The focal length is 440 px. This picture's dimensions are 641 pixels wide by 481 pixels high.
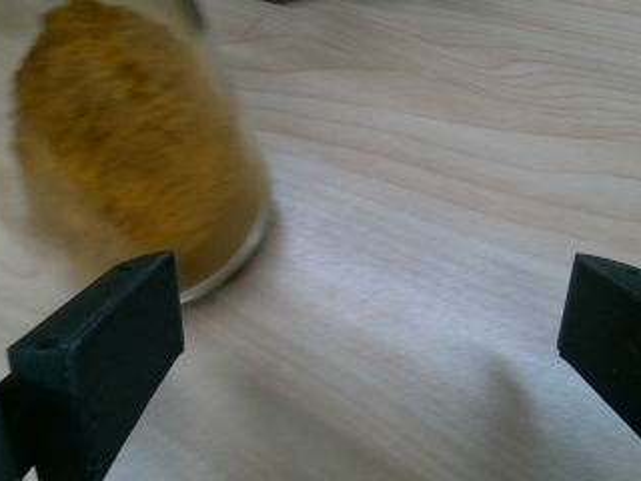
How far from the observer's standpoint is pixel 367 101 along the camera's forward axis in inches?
5.09

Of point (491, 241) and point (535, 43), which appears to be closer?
point (491, 241)

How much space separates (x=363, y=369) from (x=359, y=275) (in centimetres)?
2.2

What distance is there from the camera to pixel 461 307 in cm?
9.7

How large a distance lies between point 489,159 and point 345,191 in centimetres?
4.1

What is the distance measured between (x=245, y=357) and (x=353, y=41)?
106mm

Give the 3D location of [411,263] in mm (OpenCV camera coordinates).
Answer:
(22, 5, 103)

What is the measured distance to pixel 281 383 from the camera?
9.4cm

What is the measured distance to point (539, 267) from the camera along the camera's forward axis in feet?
0.328

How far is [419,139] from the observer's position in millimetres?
122

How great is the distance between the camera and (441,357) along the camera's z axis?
92 mm

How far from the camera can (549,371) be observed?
8.9 centimetres

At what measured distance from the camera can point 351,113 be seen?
127mm

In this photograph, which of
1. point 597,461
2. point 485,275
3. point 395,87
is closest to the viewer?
point 597,461

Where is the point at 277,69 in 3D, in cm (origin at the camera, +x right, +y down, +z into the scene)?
(-1.4, -5.4, 13.9)

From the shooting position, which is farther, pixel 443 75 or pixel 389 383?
pixel 443 75

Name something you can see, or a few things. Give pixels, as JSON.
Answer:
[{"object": "orange jar", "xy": [139, 171]}]

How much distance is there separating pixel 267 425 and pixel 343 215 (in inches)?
2.06
